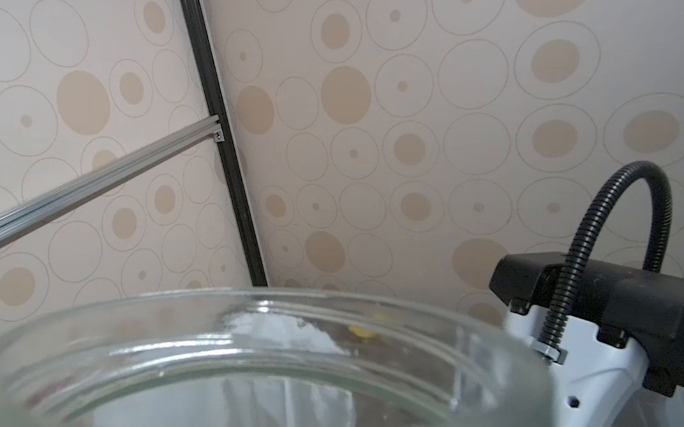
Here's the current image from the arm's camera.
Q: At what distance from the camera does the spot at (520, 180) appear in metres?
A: 0.80 metres from the camera.
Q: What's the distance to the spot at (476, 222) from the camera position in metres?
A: About 0.86 metres from the camera.
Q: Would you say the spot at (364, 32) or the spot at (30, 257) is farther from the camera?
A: the spot at (364, 32)
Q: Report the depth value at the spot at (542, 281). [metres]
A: I'd say 0.30 metres.
